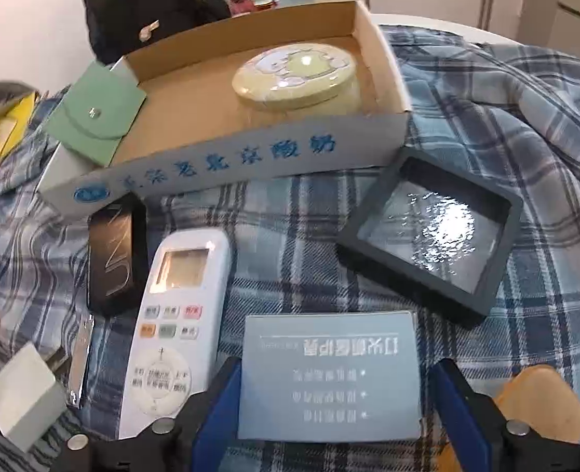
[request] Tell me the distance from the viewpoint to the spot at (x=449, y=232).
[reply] Around 140 millimeters.
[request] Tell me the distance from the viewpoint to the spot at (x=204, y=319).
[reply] Around 120 millimeters.
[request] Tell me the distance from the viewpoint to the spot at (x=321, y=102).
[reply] Around 144 millimeters.
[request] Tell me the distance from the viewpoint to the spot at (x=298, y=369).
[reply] Around 102 millimeters.
